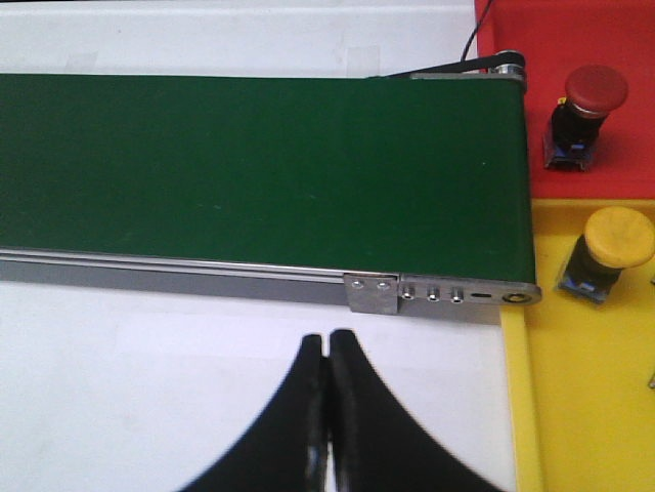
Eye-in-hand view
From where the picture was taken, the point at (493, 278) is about 29.2 cm away.
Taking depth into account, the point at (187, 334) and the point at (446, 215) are 20.6 cm apart.
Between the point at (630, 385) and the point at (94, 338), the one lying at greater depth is the point at (94, 338).
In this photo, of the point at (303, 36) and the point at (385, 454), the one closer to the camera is the point at (385, 454).
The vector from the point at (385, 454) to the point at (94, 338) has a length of 36.5 cm.
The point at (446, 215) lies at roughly 31.4 cm from the camera.
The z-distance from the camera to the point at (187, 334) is 37.5 cm.
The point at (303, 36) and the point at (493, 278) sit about 31.9 cm from each other.
